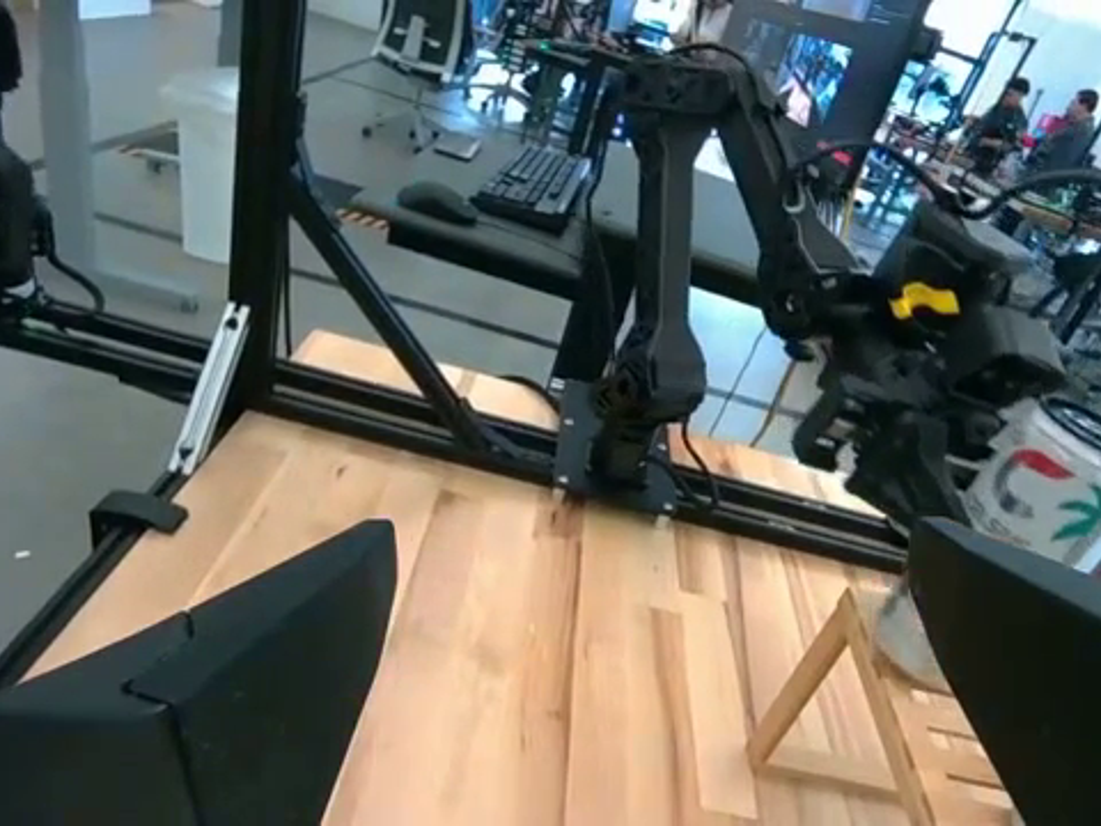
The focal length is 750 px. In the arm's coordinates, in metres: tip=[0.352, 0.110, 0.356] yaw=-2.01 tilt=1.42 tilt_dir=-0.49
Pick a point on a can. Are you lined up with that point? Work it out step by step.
Can: pixel (1067, 469)
Spot straight below the gripper: below the picture
Gap right in the picture ≈ 0.238 m
Gap up in the picture ≈ 0.204 m
Picture right, in the arm's axes = (cos(yaw), sin(yaw)) = (cos(-2.01), sin(-2.01)) = (-0.425, -0.905)
Picture up, in the arm's axes = (-sin(yaw), cos(yaw)) = (0.905, -0.425)
Move = gap right × picture right + gap up × picture up = 0.238 × (-0.425, -0.905) + 0.204 × (0.905, -0.425) = (0.083, -0.302) m
Target = tip + move = (0.352, 0.110) + (0.083, -0.302) = (0.435, -0.192) m
Length of the move = √(0.083² + (-0.302)²) = 0.313 m
Lined up (within 0.02 m)? 0.313 ≥ 0.02, so no
